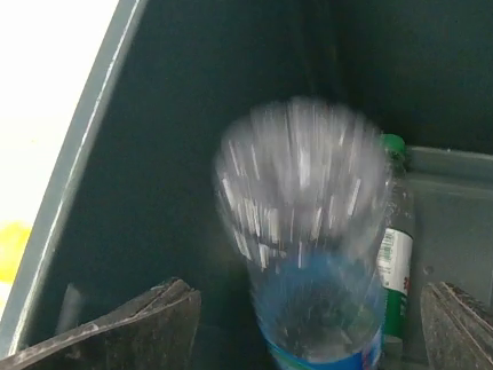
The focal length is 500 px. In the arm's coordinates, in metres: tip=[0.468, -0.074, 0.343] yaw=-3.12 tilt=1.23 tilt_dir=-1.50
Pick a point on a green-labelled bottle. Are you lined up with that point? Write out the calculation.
Green-labelled bottle: at (395, 258)
Going straight down, the gripper lands at: (359, 364)
Error right in the picture ≈ 0.035 m
Error up in the picture ≈ 0.087 m
Picture right, in the arm's axes = (cos(yaw), sin(yaw)) = (cos(-3.12), sin(-3.12)) = (-1.000, -0.022)
Picture up, in the arm's axes = (-sin(yaw), cos(yaw)) = (0.022, -1.000)
Move = error right × picture right + error up × picture up = 0.035 × (-1.000, -0.022) + 0.087 × (0.022, -1.000) = (-0.033, -0.088) m
Goal = tip + move = (0.468, -0.074) + (-0.033, -0.088) = (0.435, -0.162) m
Distance to move = √((-0.033)² + (-0.088)²) = 0.094 m
Lined up (within 0.02 m)? 0.094 ≥ 0.02, so no
